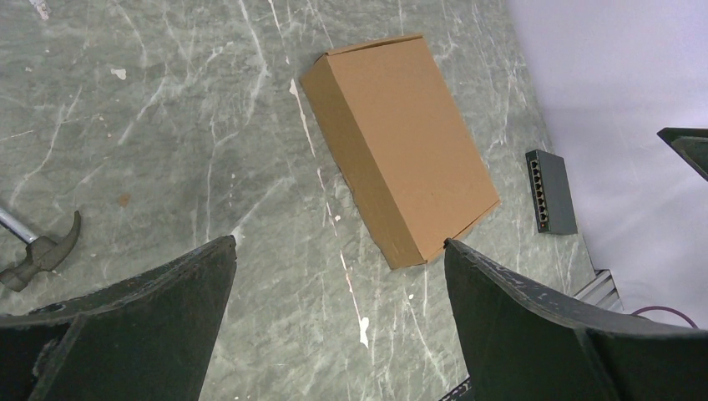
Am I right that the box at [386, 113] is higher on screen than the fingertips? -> yes
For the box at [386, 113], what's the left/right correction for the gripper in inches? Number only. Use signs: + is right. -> +1.7
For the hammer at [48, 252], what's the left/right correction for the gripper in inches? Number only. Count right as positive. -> -8.6
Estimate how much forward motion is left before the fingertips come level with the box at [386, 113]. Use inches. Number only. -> 10.6
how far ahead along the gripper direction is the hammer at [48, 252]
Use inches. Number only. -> 2.1
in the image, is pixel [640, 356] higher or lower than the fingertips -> lower
